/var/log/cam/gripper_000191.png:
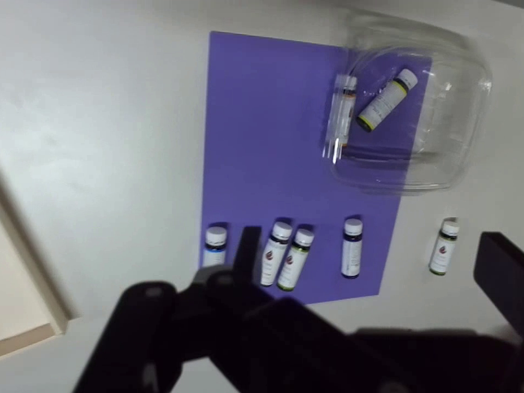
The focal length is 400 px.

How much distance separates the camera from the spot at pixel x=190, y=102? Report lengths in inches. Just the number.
16.1
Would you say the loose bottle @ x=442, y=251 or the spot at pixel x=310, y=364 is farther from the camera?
loose bottle @ x=442, y=251
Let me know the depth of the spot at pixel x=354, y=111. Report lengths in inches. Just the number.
18.1
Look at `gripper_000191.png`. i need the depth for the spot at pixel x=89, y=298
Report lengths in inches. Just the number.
18.1
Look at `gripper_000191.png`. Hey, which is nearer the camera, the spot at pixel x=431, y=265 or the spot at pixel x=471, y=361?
spot at pixel x=471, y=361
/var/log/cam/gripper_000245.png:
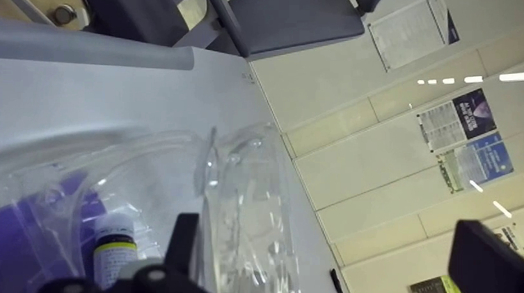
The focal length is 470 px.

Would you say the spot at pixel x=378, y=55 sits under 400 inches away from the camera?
Yes
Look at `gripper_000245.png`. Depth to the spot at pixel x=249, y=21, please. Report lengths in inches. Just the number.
55.6
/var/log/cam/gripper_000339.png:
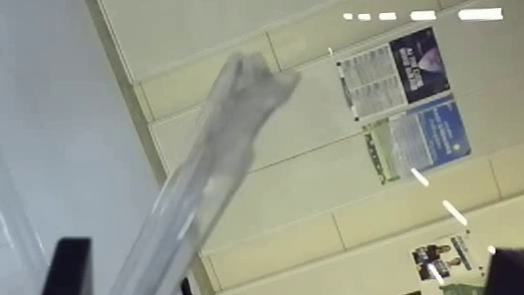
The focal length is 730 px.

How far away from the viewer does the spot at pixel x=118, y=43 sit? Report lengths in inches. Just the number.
186.7
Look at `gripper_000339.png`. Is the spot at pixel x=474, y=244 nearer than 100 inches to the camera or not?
No
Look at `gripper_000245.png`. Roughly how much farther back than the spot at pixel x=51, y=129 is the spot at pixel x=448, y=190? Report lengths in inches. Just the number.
175.2
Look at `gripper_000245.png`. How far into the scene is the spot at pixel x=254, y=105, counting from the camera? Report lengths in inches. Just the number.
32.5
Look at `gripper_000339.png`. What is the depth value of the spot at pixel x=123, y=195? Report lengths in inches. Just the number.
30.1
